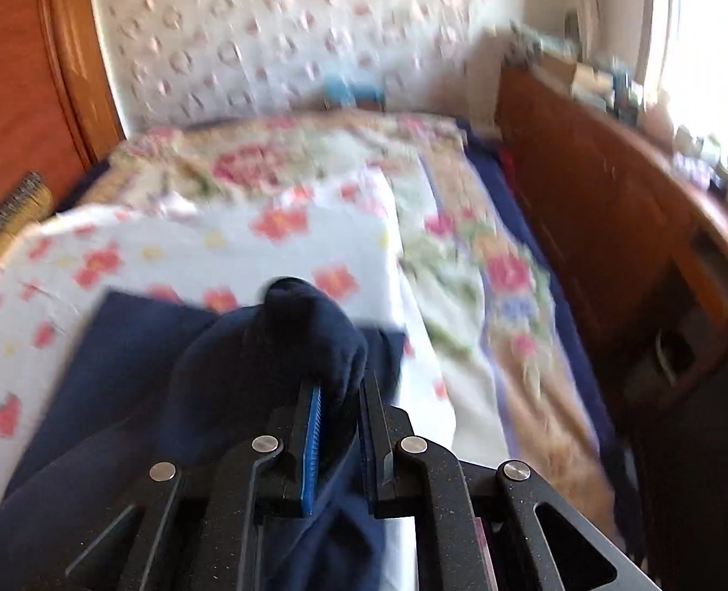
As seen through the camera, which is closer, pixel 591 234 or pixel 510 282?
pixel 510 282

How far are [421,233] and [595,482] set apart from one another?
1.920 feet

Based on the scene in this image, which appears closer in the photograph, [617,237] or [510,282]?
[510,282]

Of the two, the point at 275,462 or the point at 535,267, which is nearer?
the point at 275,462

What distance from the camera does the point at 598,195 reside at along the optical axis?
0.911 m

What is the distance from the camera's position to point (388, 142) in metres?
1.010

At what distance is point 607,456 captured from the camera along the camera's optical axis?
36.9 cm

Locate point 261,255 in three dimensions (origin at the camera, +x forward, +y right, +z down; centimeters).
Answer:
(29.3, -9.3, -3.6)

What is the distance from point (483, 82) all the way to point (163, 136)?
5.324 feet

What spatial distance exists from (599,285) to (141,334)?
1.225 meters

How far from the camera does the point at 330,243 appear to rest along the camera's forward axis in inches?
12.05

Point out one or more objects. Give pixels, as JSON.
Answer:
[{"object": "navy garment", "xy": [310, 335]}]

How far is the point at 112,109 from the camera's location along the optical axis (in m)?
1.396

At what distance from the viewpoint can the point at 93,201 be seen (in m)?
0.799

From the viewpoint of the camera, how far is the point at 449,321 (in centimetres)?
54.8

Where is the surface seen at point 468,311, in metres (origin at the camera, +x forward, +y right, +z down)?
(0.570, 0.184, 0.027)

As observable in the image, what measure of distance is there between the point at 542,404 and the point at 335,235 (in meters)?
0.399

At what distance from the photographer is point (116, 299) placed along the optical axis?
0.759 feet
